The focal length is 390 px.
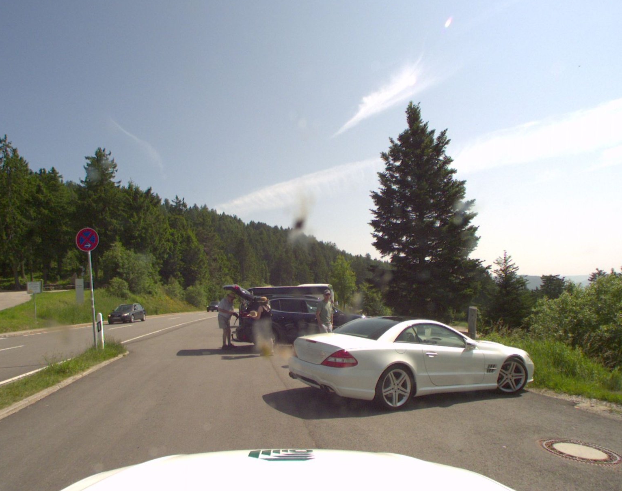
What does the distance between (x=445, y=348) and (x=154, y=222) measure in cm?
5934

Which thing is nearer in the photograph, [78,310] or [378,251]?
[378,251]

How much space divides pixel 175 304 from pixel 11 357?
52.1 meters

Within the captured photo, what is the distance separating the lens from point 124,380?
6.92 metres

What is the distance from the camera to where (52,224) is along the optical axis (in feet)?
197

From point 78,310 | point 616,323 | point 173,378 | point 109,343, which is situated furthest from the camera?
point 78,310

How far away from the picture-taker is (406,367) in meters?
5.72

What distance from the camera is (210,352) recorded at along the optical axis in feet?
34.7

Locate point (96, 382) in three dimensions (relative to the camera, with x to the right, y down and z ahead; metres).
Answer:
(-4.03, 2.52, 6.77)

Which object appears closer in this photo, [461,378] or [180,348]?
[461,378]

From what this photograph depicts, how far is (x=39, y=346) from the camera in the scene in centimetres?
1247

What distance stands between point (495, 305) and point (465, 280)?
33.1 feet

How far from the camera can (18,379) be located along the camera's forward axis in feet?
20.7

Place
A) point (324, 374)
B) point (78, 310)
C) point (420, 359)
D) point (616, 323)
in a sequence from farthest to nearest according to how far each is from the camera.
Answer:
point (78, 310) > point (616, 323) > point (420, 359) > point (324, 374)

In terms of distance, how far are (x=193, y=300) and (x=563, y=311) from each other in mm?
58446

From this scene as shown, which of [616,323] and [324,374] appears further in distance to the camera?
[616,323]

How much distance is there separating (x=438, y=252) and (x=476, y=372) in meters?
13.8

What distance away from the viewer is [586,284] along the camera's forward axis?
23062 mm

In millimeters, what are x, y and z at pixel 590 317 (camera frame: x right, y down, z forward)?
(12954, 3413, 19343)

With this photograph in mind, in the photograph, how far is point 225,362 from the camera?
901cm

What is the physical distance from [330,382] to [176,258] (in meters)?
75.9

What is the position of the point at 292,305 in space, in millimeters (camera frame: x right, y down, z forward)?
(-619, 1912, 12526)

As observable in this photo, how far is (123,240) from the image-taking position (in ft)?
184
